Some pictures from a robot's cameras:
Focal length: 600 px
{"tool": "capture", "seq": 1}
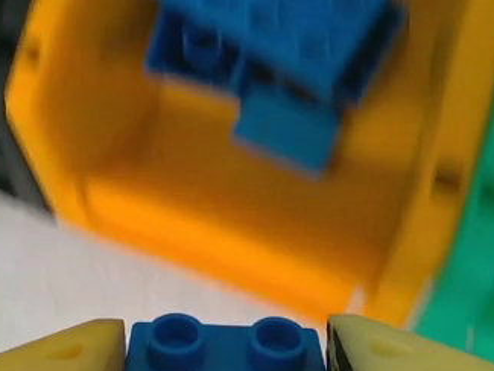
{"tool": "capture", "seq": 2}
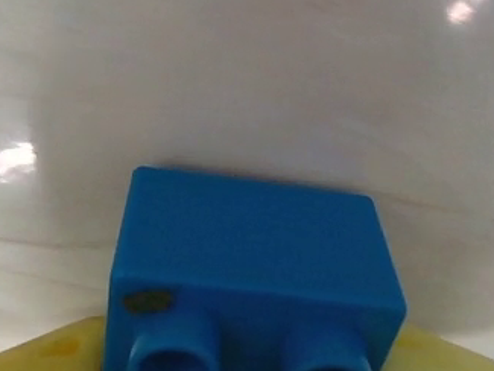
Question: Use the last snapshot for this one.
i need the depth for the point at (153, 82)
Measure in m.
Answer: Around 0.071 m

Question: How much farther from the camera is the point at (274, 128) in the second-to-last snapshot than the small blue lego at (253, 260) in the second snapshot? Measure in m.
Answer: 0.117 m

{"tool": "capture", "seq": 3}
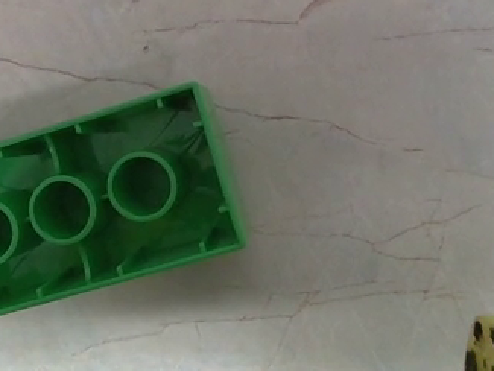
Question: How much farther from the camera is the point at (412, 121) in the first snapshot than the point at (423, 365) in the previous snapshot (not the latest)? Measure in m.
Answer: 0.132 m

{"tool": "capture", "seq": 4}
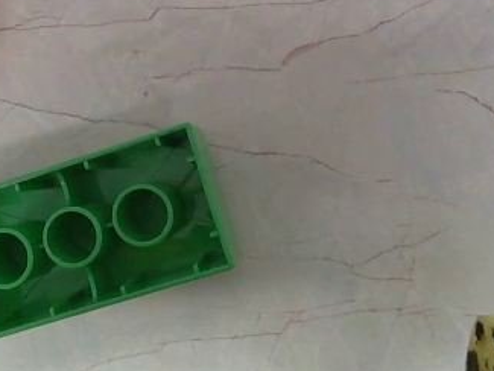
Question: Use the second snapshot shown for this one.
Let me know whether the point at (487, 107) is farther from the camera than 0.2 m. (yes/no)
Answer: No

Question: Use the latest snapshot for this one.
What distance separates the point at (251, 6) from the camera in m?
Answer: Around 0.144 m

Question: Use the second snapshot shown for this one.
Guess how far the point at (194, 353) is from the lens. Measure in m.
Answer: Around 0.065 m

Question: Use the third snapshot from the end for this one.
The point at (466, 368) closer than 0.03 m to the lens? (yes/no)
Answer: No

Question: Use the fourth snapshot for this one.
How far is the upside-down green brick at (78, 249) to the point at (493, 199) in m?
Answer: Around 0.096 m

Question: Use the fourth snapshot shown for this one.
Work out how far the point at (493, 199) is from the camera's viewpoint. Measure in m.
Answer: Around 0.142 m

